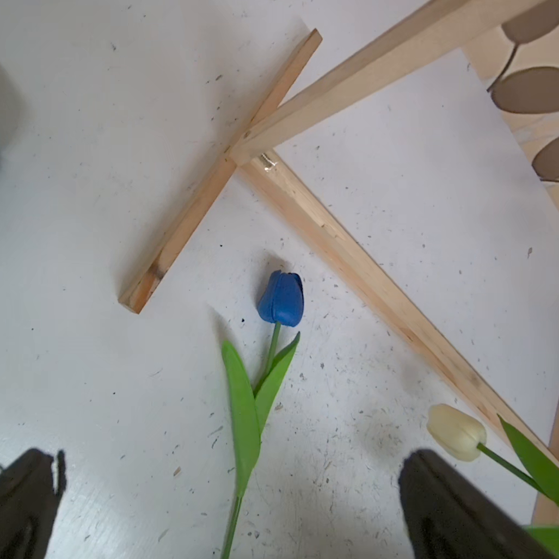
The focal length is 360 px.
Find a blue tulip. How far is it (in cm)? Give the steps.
Position in the image: (281, 306)
Endpoints: (277, 323), (287, 273)
Apparent size = √((287 - 277)² + (323 - 273)²) = 51 px
Real size ≈ 3.8 cm
Depth = focal length · real size / apparent size = 360 · 3.8 / 51 = 26.8 cm
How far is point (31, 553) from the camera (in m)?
0.084
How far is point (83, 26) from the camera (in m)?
0.250
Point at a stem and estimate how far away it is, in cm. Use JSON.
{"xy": [480, 447], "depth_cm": 35.0}
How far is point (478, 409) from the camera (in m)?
0.417
